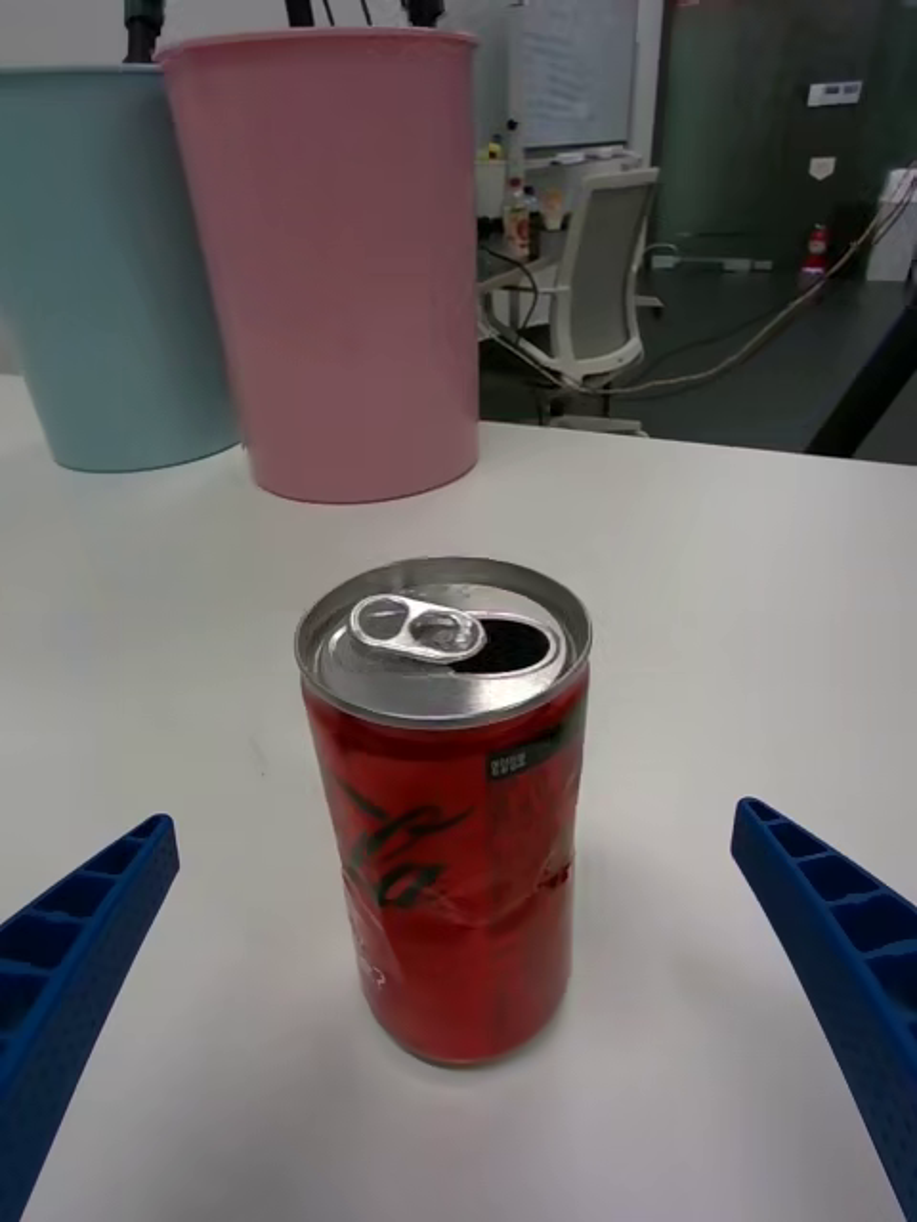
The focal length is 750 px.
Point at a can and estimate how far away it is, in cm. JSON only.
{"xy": [447, 736], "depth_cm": 11.3}
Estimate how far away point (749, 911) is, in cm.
19.6
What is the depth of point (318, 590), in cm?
35.1
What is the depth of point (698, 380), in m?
3.599
